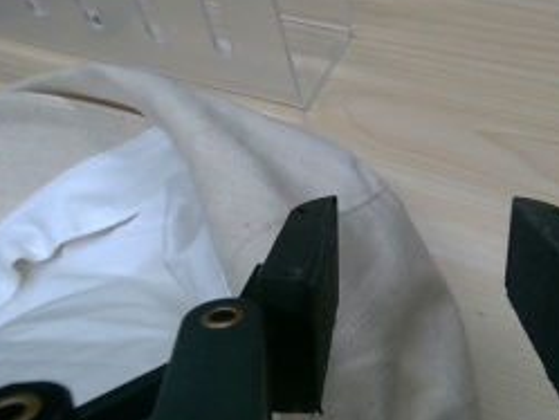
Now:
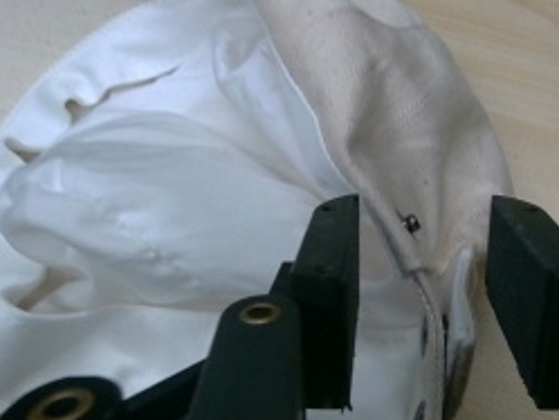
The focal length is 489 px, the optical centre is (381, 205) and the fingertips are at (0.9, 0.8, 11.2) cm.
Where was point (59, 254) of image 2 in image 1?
out of view
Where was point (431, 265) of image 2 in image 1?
out of view
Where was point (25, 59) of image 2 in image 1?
out of view
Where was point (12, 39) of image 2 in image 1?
out of view
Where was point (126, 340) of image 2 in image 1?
out of view
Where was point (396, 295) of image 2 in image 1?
out of view
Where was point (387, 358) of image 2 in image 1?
out of view
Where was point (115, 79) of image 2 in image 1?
[69, 232]
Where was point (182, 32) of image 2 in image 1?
[140, 180]
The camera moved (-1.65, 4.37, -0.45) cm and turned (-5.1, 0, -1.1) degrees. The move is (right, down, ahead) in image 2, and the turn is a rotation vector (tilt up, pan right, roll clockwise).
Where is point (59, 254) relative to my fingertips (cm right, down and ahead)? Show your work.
Same point in image 1: out of view, so can't triangulate
Estimated depth ≈ 13.4 cm
Right of the camera = (x - centre x) × depth / focal length = (59 - 381) × 13.4 / 489 = -8.8 cm
Down from the camera = (y - centre y) × depth / focal length = (254 - 205) × 13.4 / 489 = 1.3 cm
From the fingertips = (right, down, depth) - fingertips = (-8.8, 1.3, 13.4) - (0.9, 0.8, 11.2) = (-9.7, 0.5, 2.2) cm
If I closed now, would that point be between the fingertips? no
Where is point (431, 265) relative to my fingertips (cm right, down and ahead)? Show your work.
Same point in image 1: out of view, so can't triangulate
Estimated depth ≈ 12.2 cm
Right of the camera = (x - centre x) × depth / focal length = (431 - 381) × 12.2 / 489 = 1.2 cm
Down from the camera = (y - centre y) × depth / focal length = (265 - 205) × 12.2 / 489 = 1.5 cm
From the fingertips = (right, down, depth) - fingertips = (1.2, 1.5, 12.2) - (0.9, 0.8, 11.2) = (0.3, 0.7, 1.0) cm
If I closed now, would that point be between the fingertips? maybe
